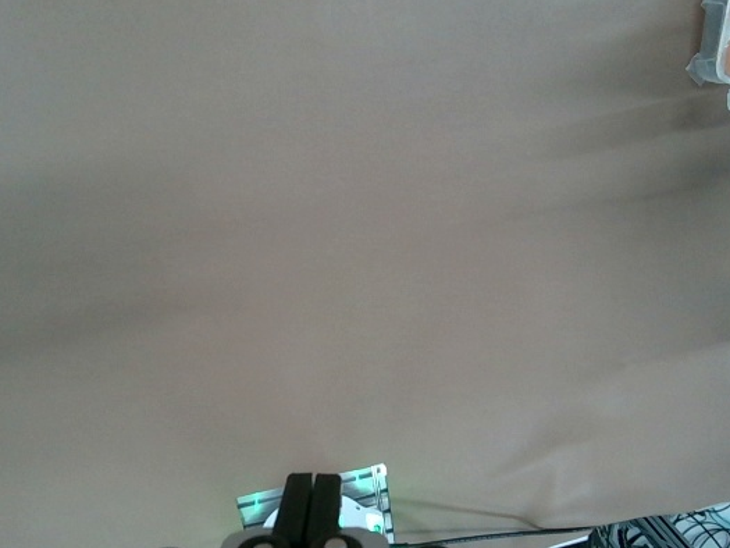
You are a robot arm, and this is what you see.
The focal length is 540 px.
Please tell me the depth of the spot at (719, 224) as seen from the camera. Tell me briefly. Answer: Maybe 26.0 inches.
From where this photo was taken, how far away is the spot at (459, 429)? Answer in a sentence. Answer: I'd estimate 27.4 inches.
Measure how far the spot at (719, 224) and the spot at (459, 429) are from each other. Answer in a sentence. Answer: I'd say 15.8 inches.
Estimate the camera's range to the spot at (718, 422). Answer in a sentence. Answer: It's roughly 31.5 inches from the lens.
